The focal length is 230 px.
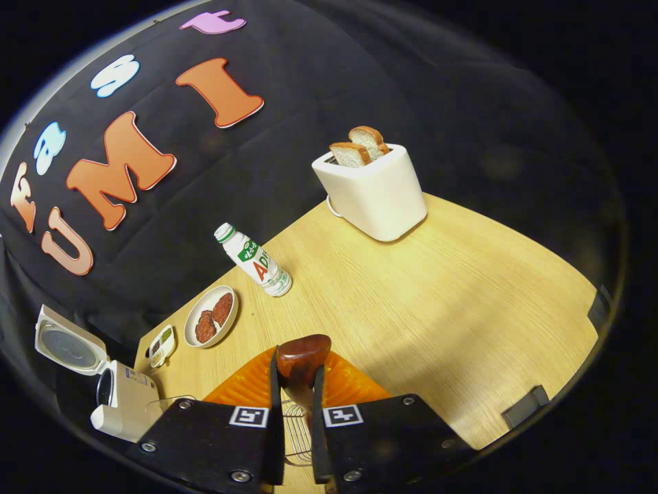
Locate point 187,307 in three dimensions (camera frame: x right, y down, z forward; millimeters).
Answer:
(-475, 238, 609)

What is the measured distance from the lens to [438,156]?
0.69 metres

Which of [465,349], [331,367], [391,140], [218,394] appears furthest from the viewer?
[391,140]

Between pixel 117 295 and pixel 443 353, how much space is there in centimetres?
108.8

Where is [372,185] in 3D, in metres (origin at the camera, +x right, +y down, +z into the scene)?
(0.066, -0.101, 0.306)

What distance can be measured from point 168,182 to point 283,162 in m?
0.36

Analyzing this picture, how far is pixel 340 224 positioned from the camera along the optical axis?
526 mm

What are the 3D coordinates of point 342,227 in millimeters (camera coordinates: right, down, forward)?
(32, -51, 512)

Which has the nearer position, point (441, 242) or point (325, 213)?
point (441, 242)

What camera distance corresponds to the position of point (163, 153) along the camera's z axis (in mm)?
439

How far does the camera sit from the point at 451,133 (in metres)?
0.56

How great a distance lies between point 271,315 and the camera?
40.4 centimetres

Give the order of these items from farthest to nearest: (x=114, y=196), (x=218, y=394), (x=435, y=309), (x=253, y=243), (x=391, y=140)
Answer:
1. (x=391, y=140)
2. (x=114, y=196)
3. (x=253, y=243)
4. (x=435, y=309)
5. (x=218, y=394)

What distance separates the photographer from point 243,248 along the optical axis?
0.36 m

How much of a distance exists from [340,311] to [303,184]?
18.73 inches

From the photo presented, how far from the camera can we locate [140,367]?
462 millimetres

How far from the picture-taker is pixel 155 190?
0.48 m

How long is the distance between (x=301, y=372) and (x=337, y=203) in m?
0.41

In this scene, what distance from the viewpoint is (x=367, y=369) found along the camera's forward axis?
0.789ft

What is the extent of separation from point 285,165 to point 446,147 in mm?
567

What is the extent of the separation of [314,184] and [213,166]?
1.047ft

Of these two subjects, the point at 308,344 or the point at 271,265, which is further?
the point at 271,265
